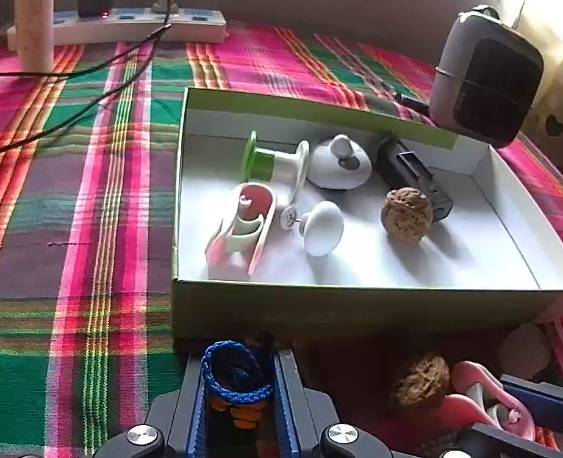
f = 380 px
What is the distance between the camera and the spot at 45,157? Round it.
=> 19cm.
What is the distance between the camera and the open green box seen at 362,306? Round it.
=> 14cm.
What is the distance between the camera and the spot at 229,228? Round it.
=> 16cm.
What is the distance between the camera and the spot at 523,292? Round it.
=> 15cm.
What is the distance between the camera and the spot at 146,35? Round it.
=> 36cm.
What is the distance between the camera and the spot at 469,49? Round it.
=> 29cm.
